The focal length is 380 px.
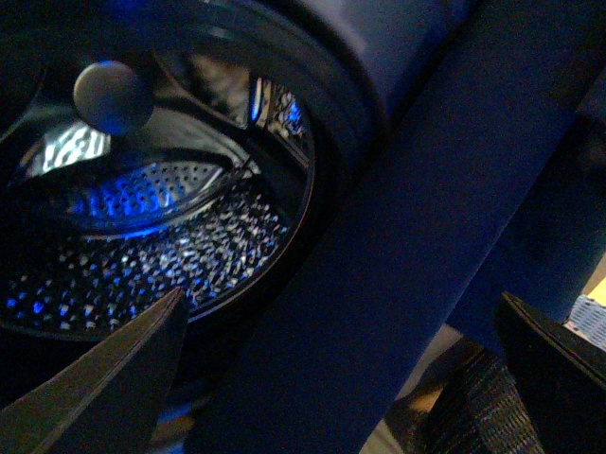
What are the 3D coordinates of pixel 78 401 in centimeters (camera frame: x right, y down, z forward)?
(-3.7, 2.8, 6.2)

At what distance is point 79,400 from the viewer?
6.2 cm

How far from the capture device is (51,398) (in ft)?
0.211

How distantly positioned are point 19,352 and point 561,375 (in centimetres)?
40.8

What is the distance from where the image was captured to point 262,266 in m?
0.470

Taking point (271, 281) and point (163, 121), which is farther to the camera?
point (163, 121)

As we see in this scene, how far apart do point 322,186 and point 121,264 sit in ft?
1.255

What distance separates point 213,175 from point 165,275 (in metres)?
0.214

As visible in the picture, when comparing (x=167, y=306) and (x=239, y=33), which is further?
(x=239, y=33)

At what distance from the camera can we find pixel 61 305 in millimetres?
499

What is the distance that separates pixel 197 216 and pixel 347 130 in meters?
0.492

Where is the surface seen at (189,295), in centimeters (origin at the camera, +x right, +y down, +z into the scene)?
(-17.5, 9.8, 58.6)

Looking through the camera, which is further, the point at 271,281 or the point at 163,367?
the point at 271,281

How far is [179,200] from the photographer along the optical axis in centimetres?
70.9

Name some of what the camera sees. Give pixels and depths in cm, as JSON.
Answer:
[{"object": "cream round knob", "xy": [112, 95], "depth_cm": 55.1}]

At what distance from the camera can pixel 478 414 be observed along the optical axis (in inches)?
28.05

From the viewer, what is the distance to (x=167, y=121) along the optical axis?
63.8 centimetres

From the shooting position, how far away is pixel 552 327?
8.2cm
